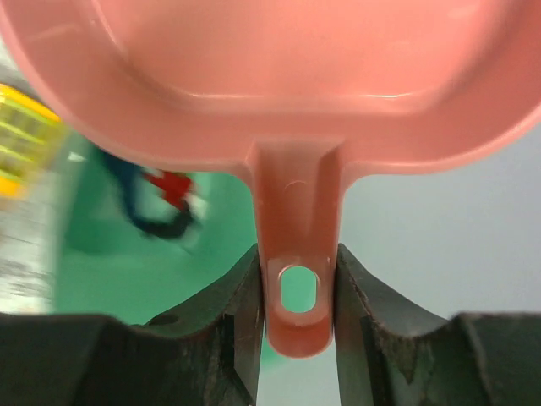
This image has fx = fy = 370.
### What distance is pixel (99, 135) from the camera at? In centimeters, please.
10.2 centimeters

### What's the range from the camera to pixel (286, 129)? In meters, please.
0.107 meters

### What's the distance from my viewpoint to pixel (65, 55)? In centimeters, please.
10.1 centimeters

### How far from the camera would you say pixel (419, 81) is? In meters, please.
0.110 meters

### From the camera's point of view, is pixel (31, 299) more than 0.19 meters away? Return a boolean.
true

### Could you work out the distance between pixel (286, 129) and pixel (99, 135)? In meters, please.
0.051 meters

